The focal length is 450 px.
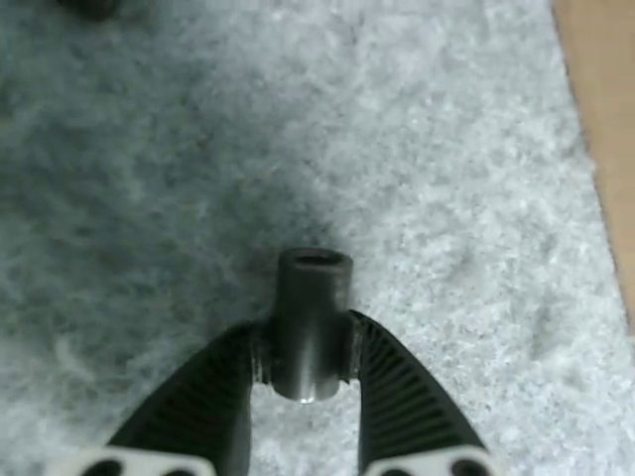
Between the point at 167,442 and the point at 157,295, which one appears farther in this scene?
the point at 157,295

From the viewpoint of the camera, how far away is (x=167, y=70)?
133mm

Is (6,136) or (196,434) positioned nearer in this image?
(196,434)

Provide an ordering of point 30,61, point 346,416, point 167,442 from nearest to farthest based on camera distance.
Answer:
point 167,442, point 30,61, point 346,416

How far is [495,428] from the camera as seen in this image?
18.1 centimetres

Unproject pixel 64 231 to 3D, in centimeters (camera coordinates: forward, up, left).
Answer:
(13.0, 0.2, 7.6)

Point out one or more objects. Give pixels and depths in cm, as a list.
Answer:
- sleeve [314,282]: 10.5 cm

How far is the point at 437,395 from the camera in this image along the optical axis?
8.9cm

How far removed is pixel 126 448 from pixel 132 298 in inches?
2.85

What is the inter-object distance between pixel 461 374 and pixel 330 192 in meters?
0.088

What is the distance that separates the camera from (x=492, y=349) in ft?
0.577

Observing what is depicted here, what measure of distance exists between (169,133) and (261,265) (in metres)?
0.050

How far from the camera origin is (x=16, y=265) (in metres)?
0.127

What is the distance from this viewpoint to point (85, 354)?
0.135m

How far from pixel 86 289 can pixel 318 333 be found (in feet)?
0.242

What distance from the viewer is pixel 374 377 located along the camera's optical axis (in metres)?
0.098

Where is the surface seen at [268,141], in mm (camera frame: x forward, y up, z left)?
(143, 31, 20)

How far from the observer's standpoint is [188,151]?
137 millimetres
